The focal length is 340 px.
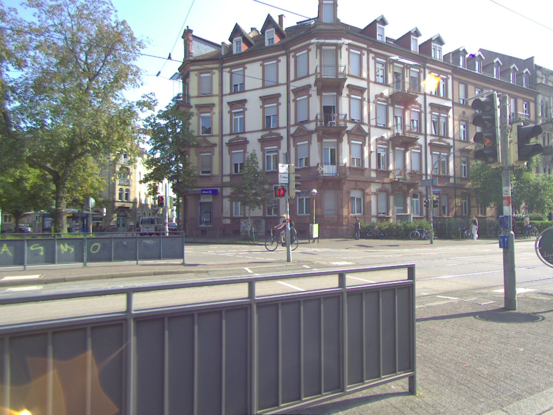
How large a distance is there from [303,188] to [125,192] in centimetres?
4667

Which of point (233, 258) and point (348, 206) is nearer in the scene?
point (233, 258)

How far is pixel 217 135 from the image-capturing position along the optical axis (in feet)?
104

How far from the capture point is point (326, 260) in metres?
11.6

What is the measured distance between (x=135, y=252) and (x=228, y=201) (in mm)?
20512

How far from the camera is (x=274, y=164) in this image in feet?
109

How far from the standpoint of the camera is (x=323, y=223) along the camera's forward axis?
2659 centimetres

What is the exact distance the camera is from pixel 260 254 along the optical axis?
45.2 feet

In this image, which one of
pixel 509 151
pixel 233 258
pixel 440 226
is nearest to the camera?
pixel 509 151

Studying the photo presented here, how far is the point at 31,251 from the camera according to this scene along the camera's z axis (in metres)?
9.65

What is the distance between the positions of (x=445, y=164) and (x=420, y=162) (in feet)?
10.8

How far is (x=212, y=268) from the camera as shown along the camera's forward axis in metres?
9.86

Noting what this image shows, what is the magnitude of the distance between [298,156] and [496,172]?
23.3 m

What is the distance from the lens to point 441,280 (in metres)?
7.76

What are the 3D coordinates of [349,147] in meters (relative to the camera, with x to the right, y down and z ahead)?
(5.92, -4.68, 27.41)

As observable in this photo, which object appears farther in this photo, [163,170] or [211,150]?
[211,150]

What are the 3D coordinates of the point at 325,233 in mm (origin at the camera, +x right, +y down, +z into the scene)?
(3862, 1953, 26495)

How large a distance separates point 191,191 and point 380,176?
17.0 metres

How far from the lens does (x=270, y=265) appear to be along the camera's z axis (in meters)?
10.2

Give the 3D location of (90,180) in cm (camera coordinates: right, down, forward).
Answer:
(-2618, -363, 4883)

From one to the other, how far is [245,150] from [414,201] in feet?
53.3

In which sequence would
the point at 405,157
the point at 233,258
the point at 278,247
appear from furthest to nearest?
the point at 405,157, the point at 278,247, the point at 233,258
